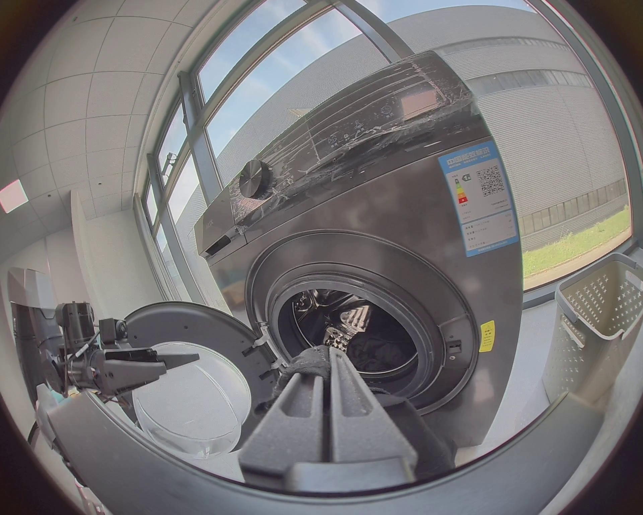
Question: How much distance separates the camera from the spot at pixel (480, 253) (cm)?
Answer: Looks like 14.8 cm.

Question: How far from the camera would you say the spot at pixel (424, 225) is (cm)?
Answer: 17.0 cm, roughly.

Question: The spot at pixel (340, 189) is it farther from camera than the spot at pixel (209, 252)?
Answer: no

